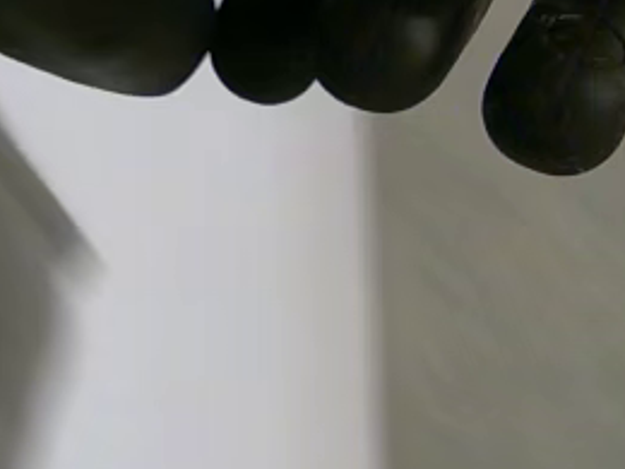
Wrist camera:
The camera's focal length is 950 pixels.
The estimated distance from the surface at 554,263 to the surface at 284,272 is 0.22 m.
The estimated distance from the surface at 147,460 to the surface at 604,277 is 0.38 m.
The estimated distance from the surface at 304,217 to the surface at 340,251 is 0.07 m.
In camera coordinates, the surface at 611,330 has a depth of 0.65 m.
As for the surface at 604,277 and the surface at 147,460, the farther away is the surface at 604,277.
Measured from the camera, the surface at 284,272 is 0.56 m away.
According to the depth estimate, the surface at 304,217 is 0.61 m from the camera.
